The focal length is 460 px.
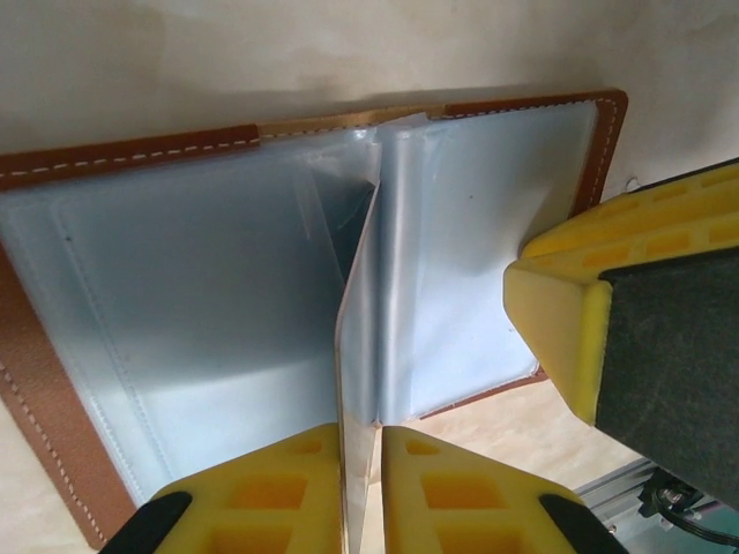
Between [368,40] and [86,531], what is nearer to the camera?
[368,40]

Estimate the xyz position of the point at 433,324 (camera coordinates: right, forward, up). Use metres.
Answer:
(0.020, 0.130, -0.013)

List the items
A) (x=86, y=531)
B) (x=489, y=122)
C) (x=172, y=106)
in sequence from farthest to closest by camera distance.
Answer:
(x=86, y=531) > (x=489, y=122) > (x=172, y=106)

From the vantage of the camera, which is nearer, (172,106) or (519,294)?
(172,106)

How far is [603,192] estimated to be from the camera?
14.4 centimetres

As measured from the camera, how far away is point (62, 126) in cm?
7.8

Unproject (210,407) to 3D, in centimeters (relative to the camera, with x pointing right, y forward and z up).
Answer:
(-4.1, 12.1, -3.4)

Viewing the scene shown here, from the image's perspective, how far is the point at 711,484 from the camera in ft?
0.286

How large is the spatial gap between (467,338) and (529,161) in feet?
0.181

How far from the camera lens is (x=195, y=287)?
10.2cm

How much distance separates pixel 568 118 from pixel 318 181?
68 mm

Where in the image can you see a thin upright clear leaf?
[355,347]

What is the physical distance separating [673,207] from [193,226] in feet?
0.369

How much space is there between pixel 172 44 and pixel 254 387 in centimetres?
8.3

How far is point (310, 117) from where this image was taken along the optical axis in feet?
0.309

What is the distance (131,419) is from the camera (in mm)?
115

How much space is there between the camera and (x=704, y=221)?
0.093 meters

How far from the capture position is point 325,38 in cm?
8.8
